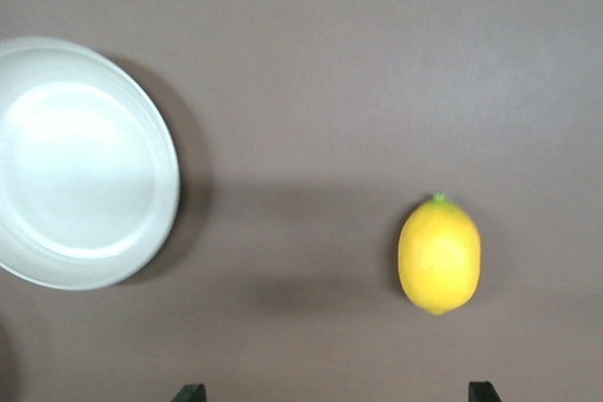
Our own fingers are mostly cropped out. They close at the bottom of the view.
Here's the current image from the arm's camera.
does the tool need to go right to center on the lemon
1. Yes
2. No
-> 1.
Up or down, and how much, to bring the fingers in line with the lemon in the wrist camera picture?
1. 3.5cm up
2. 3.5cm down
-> 1.
